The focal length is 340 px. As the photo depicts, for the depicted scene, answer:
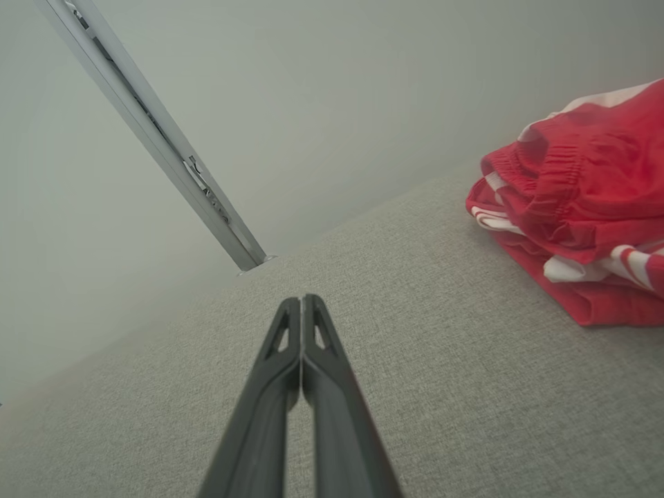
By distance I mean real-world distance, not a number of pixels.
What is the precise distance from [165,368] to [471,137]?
0.649 m

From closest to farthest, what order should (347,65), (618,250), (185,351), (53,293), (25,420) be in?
1. (618,250)
2. (185,351)
3. (25,420)
4. (347,65)
5. (53,293)

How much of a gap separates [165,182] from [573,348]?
696 mm

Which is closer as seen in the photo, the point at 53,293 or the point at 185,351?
the point at 185,351

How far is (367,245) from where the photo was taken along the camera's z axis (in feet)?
1.182

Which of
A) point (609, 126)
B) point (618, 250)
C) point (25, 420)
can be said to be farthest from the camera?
point (25, 420)

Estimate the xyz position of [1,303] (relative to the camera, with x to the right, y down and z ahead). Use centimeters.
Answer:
(-82.5, 13.4, 75.2)

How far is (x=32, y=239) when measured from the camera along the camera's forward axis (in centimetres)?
69.1

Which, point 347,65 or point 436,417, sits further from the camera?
point 347,65

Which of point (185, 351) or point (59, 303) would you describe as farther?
point (59, 303)

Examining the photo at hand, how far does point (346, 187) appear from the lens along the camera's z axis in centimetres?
71.0

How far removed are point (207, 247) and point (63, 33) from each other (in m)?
0.445

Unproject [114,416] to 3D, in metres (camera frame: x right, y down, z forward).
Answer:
(-0.215, 0.166, 0.305)

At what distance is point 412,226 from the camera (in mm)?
352

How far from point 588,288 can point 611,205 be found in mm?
50

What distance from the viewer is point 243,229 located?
2.411ft

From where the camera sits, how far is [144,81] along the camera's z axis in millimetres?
595

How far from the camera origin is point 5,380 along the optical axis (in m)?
0.868

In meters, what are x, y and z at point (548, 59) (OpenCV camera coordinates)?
(0.370, -0.324, 0.633)

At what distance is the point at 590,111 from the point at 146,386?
1.435 ft

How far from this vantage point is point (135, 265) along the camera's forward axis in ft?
2.436

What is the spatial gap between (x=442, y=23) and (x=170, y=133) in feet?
1.662

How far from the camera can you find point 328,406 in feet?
0.222
